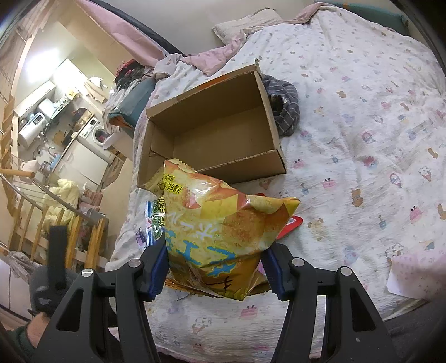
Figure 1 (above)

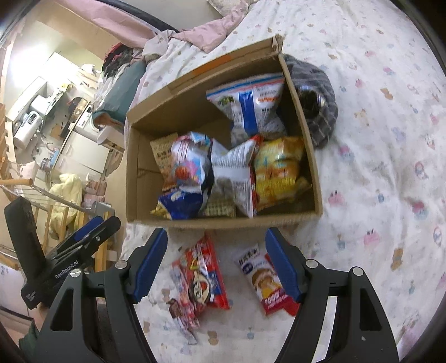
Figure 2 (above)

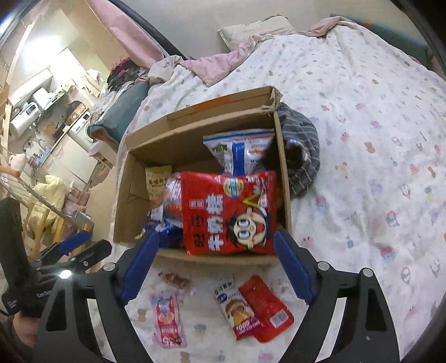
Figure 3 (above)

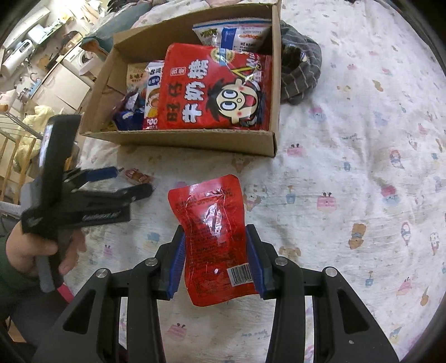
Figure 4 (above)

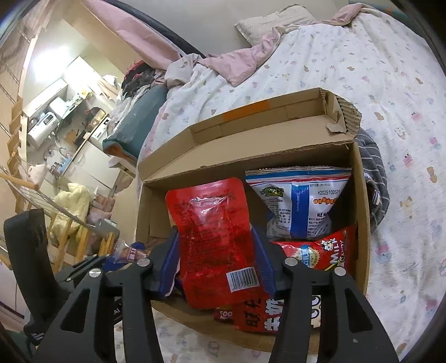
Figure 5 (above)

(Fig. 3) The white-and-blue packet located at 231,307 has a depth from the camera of 18.7 centimeters.
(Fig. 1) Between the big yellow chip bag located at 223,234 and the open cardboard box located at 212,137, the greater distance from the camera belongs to the open cardboard box.
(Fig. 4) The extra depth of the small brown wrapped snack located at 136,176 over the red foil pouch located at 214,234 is 14.3 centimeters.
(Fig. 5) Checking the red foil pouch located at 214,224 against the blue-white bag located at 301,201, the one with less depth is the red foil pouch.
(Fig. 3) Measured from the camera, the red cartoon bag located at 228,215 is 19.5 centimeters away.
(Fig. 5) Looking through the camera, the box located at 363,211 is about 9.4 centimeters away.
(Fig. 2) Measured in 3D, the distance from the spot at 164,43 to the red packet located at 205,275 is 95.2 centimeters.
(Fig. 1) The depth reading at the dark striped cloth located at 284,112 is 28.8 centimeters.
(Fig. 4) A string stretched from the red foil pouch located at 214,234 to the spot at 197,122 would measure 12.0 centimeters.
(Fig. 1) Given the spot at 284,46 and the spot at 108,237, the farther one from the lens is the spot at 108,237.
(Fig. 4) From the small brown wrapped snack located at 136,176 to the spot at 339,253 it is 30.4 centimeters.
